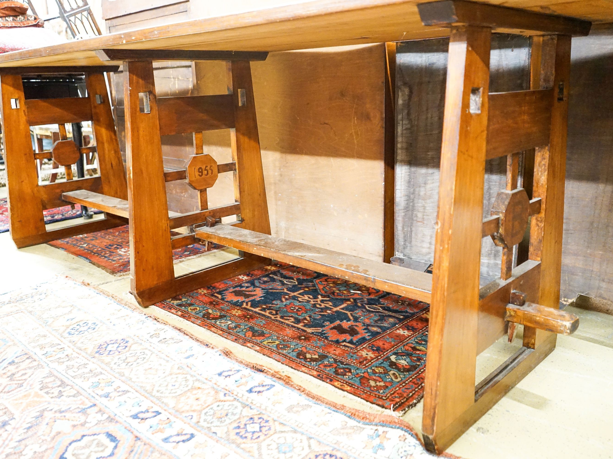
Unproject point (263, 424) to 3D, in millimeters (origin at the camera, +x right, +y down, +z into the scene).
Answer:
(-104, 472, 1259)

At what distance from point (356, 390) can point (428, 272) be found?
90 cm

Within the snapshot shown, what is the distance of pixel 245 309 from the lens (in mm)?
1968

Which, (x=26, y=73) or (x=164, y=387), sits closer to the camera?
(x=164, y=387)

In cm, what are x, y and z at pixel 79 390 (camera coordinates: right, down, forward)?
(-62, 44, 142)

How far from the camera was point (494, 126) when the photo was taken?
1160 mm

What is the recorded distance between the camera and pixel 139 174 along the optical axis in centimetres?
198

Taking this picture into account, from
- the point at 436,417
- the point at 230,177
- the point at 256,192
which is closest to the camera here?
the point at 436,417

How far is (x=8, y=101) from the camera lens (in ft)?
8.86

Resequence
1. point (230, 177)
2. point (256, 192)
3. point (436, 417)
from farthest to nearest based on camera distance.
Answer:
point (230, 177)
point (256, 192)
point (436, 417)

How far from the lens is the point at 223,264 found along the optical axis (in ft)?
7.57

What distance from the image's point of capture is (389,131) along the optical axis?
2.06m

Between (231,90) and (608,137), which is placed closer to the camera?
(608,137)

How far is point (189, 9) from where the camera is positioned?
2.81 m

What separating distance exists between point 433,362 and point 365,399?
309 millimetres

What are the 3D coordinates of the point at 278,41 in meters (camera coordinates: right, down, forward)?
(-0.09, -0.61, 1.69)

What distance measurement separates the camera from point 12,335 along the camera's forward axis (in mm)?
1758

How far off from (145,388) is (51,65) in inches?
81.1

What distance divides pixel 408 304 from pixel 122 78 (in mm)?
2503

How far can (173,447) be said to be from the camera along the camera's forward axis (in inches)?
46.4

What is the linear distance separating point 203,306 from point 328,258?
1.94ft

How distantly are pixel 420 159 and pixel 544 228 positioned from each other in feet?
2.21

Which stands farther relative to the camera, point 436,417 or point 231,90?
point 231,90
